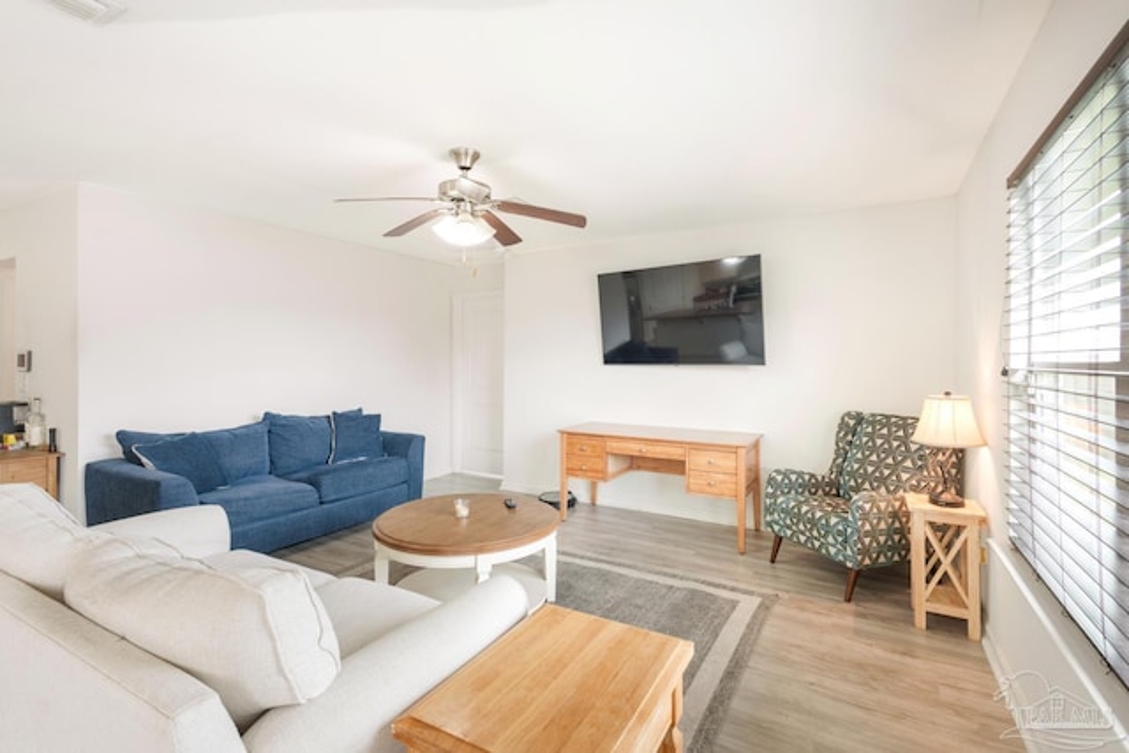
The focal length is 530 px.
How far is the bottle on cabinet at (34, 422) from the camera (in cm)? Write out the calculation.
Endpoints: (36, 397), (35, 447)
Real size ≈ 33.2 cm
Apparent size = √((36 - 35)² + (447 - 397)²) = 50 px
Distance = focal length × real size / apparent size = 530 × 33.2 / 50 = 351.9 cm
